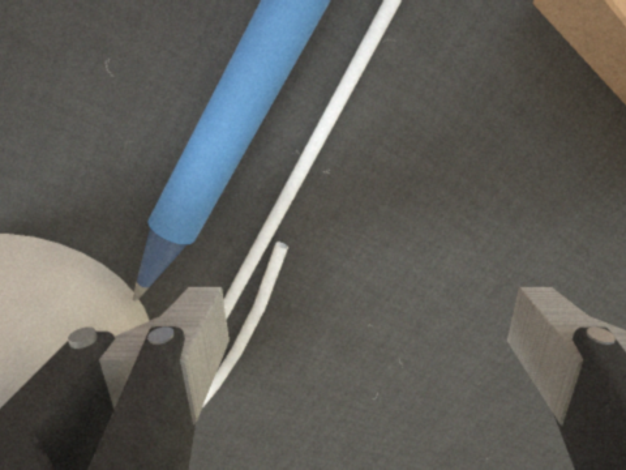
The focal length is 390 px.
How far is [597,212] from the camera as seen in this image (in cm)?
14.6

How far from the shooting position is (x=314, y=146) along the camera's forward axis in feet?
0.388

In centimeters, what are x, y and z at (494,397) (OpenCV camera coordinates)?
(8.9, 8.0, 18.6)

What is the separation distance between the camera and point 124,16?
103 mm

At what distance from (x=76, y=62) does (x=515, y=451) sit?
0.851 ft

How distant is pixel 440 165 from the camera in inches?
5.12

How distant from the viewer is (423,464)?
202 mm

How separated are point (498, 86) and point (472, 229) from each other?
0.050 metres

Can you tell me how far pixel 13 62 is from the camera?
0.105m

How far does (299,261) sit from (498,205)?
76 millimetres

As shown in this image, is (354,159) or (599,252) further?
(599,252)

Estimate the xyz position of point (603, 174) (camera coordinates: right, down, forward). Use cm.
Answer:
(10.8, -2.3, 13.9)

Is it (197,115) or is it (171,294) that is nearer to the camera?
(197,115)

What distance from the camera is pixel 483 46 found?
11.5cm

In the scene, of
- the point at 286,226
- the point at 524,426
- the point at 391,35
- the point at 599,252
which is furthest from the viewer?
the point at 524,426

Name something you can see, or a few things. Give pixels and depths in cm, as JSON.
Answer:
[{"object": "marker", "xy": [227, 128], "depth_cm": 10.4}]

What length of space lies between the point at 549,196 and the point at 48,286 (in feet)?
0.544

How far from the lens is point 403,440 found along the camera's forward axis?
19.1cm
